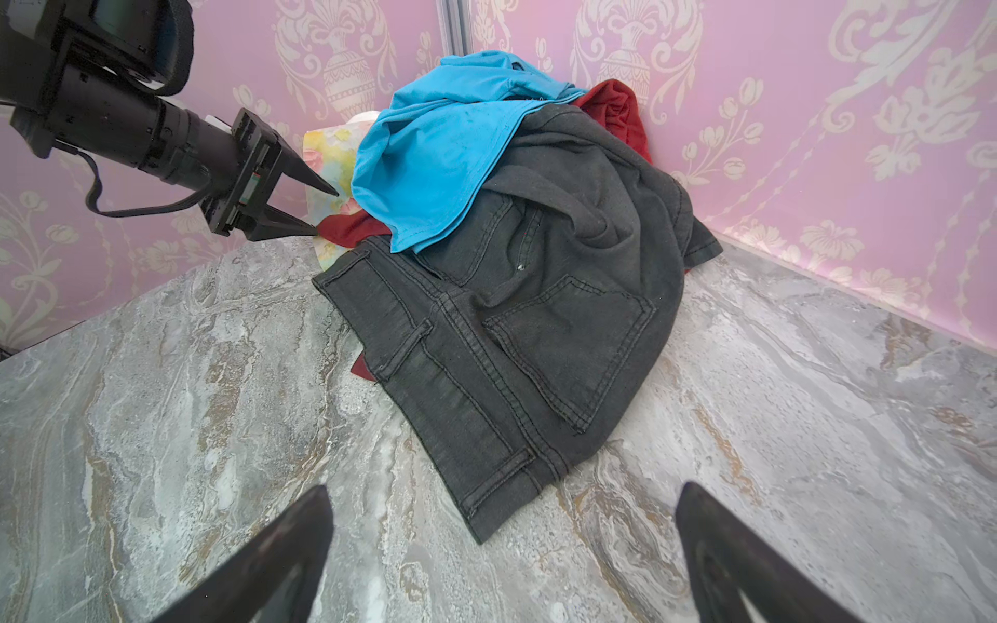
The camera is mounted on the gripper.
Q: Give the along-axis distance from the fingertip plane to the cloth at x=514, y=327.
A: around 197 mm
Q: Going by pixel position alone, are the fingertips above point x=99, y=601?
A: yes
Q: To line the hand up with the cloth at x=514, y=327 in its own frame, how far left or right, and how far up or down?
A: 15 mm right, then 65 mm down
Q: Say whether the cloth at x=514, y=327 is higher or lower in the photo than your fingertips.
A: higher
